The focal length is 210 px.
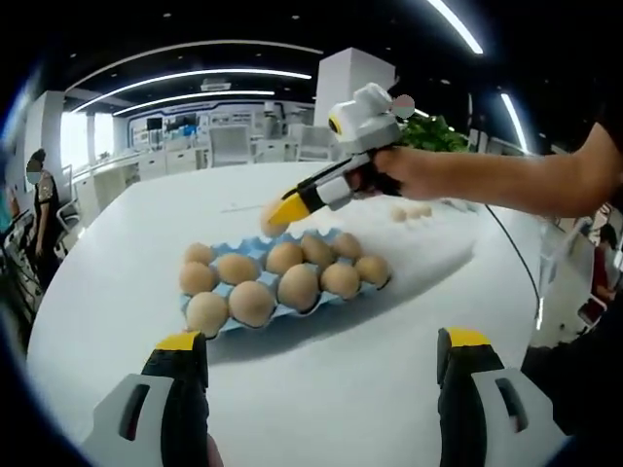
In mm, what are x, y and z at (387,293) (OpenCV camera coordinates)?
(89, 71, 246)

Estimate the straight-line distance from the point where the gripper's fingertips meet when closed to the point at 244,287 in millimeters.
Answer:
76

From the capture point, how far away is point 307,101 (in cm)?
460.7

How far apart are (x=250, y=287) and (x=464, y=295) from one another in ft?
0.982

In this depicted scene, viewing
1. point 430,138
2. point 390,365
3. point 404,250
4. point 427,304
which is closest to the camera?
point 390,365

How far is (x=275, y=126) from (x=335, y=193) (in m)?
3.446

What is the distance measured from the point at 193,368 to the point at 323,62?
439.7 centimetres

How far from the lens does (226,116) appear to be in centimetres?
440.2

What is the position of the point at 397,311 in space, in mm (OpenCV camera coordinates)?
(97, 90, 226)

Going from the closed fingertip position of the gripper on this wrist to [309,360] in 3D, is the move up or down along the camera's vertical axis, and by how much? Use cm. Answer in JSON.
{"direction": "down", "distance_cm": 6.3}

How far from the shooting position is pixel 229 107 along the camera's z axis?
4.339 m

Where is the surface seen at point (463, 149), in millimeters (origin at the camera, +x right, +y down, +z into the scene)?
(604, -365, 639)

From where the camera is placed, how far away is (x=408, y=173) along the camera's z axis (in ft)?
0.675

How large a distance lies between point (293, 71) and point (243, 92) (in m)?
1.432

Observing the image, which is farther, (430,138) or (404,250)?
(430,138)

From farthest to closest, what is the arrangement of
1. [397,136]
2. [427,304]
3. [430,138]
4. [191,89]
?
[191,89], [430,138], [427,304], [397,136]

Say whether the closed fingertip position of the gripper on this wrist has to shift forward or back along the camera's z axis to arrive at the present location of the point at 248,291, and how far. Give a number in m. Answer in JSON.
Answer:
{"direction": "forward", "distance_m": 0.042}

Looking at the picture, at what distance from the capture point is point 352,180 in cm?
21.1

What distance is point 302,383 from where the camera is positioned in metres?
0.145

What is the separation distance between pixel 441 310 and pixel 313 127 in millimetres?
2973

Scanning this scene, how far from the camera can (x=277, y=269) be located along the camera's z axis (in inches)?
8.46

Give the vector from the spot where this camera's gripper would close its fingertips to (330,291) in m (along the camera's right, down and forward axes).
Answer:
(0.015, 0.003, 0.077)

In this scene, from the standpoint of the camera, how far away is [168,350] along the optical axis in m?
0.067

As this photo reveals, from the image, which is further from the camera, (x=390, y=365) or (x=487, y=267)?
(x=487, y=267)

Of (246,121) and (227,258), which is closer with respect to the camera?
(227,258)

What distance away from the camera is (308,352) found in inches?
6.87

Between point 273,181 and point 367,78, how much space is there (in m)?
3.225
